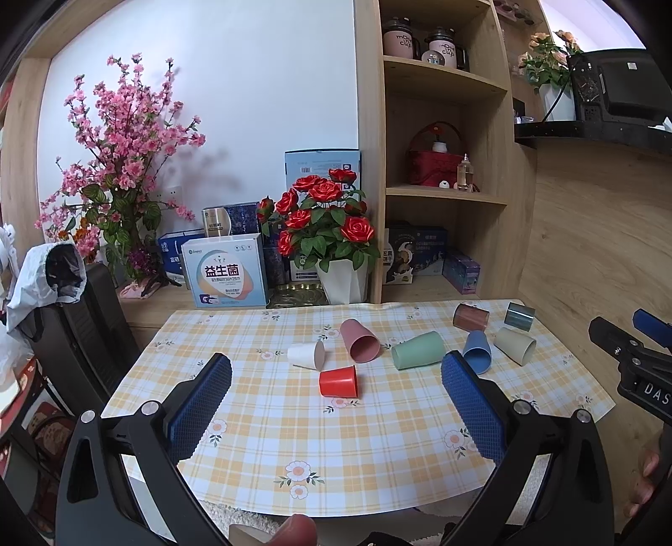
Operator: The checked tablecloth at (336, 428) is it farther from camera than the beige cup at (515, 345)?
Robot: Nope
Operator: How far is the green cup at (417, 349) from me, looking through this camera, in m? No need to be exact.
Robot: 0.51m
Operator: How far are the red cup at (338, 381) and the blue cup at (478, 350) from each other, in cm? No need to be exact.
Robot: 34cm
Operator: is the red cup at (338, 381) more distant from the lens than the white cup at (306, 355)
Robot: Nope
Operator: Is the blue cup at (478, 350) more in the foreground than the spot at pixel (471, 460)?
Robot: Nope
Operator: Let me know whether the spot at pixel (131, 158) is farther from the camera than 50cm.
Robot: Yep
